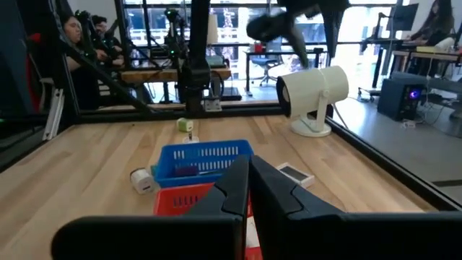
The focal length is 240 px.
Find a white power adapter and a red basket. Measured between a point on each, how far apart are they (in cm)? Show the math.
White power adapter: pixel (141, 180), depth ≈ 37.7 cm
Red basket: pixel (175, 199), depth ≈ 30.2 cm
Offset across the image ≈ 7.2 cm
Depth offset = 37.7 - 30.2 = 7.5 cm
Straight-line distance = √(offset across the image² + depth offset²) = √(7.2² + 7.5²) = 10.4 cm
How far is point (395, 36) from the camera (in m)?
3.153
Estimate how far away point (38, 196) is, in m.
0.377
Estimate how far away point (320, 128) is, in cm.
57.7
